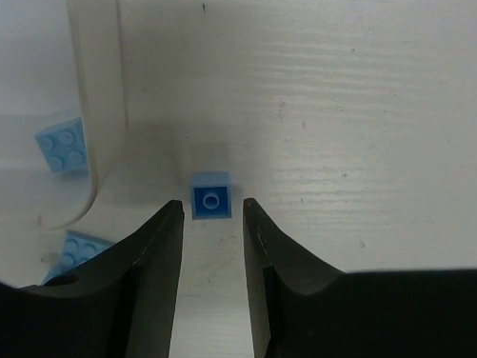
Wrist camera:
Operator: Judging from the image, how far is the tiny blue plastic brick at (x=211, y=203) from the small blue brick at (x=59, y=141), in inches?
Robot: About 2.4 in
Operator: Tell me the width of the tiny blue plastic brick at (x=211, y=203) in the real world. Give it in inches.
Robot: About 0.6 in
